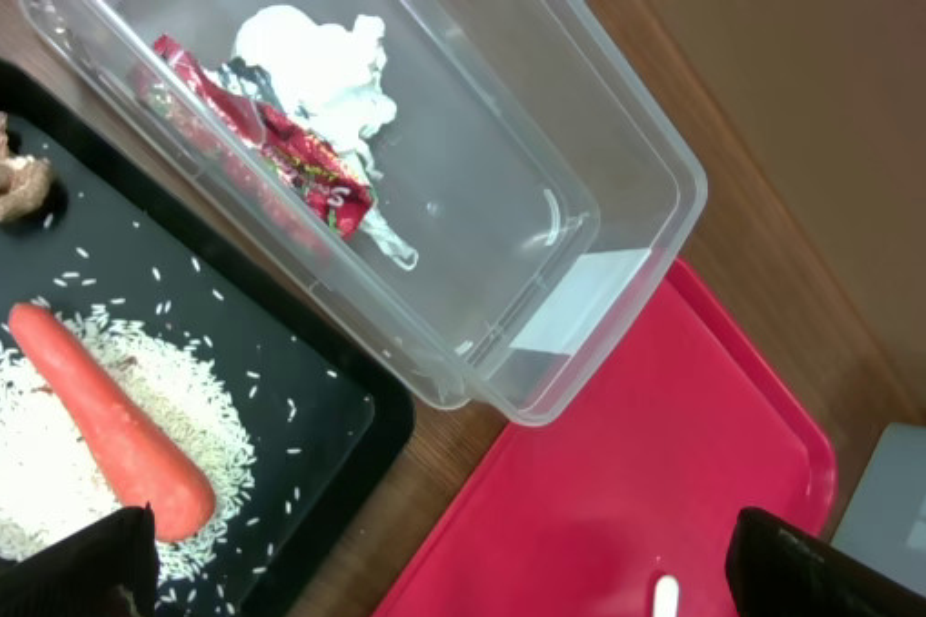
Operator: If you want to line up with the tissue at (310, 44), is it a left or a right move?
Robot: It's left for the tissue at (310, 44).
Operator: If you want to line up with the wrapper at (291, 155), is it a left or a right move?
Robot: It's left for the wrapper at (291, 155).
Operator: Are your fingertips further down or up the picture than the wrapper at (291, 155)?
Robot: In the picture, the fingertips appear further down.
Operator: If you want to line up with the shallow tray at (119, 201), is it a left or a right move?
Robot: It's left for the shallow tray at (119, 201).
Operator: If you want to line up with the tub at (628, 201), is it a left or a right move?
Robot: It's right for the tub at (628, 201).
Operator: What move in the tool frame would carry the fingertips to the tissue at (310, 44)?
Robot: The gripper should go 73 millimeters left, 71 millimeters up and 277 millimeters forward.
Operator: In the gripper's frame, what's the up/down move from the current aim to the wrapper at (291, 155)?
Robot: Offset is 20 millimeters up.
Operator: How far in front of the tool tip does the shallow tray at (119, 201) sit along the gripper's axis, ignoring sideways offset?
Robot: 225 millimeters or so.
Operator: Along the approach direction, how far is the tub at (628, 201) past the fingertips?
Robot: The tub at (628, 201) is 300 millimeters ahead.
